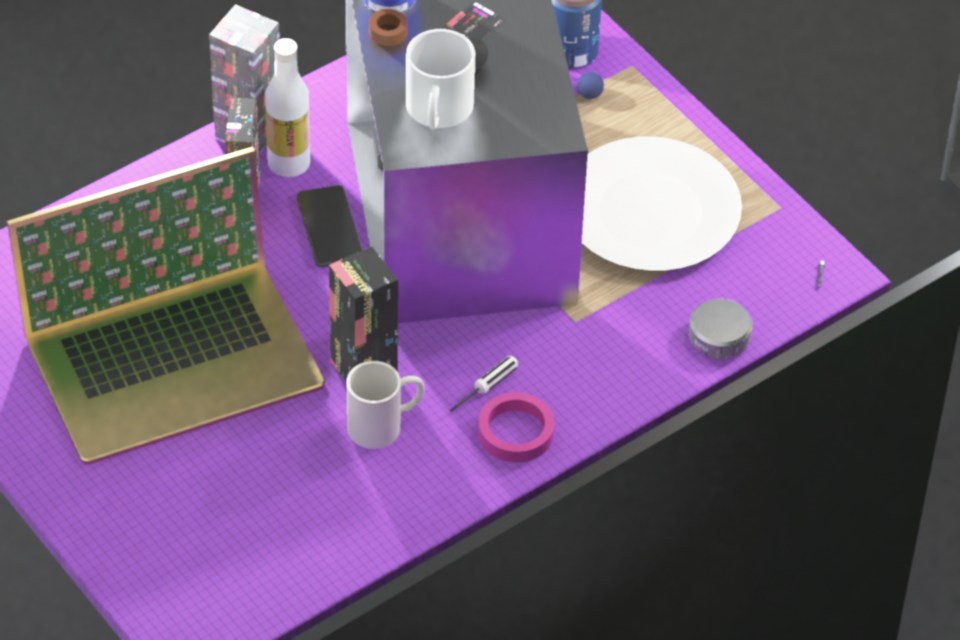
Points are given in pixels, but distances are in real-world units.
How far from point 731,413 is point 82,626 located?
147.9 cm

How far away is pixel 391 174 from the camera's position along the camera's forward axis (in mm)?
4492

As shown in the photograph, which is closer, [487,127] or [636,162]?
[487,127]

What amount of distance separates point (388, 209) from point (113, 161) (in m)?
1.73

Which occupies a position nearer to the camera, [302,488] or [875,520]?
[302,488]

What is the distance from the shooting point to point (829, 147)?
6.25 meters

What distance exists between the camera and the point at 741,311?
470.7 cm

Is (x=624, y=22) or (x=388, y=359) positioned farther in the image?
(x=624, y=22)

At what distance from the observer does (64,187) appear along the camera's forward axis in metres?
6.14

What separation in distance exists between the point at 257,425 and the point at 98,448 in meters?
0.21

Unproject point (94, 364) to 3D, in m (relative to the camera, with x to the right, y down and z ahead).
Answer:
(-0.519, 0.060, 4.649)

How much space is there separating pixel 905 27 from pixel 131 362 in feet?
7.47

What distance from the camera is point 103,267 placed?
4649mm

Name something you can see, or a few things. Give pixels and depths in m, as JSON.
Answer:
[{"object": "card", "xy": [474, 21], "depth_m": 4.664}, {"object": "screwdriver", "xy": [492, 378], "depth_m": 4.641}]

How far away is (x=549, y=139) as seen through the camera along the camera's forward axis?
4.53 metres

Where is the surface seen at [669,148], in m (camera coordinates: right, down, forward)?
(0.270, -0.244, 4.923)

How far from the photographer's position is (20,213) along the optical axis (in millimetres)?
6100

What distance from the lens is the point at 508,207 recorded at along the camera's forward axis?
4577mm
